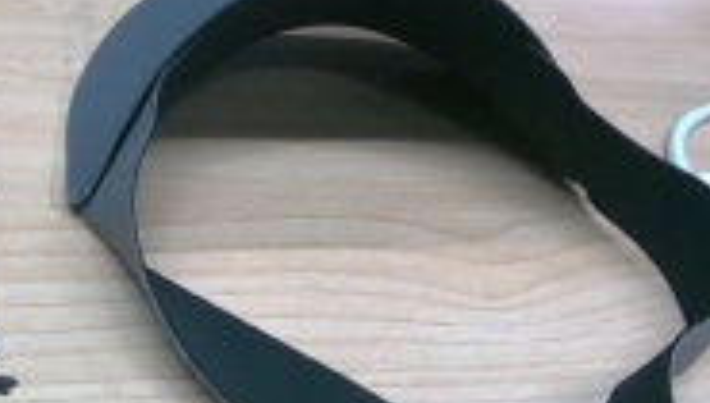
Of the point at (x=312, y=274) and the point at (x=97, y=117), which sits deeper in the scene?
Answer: the point at (x=97, y=117)
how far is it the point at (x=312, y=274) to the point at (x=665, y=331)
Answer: approximately 9.6 centimetres
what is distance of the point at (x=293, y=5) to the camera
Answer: approximately 24.9 centimetres
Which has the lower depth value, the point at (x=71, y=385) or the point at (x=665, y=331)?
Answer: the point at (x=71, y=385)
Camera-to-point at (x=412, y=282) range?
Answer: approximately 23.4 centimetres
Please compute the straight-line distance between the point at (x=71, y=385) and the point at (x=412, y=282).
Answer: approximately 9.4 centimetres
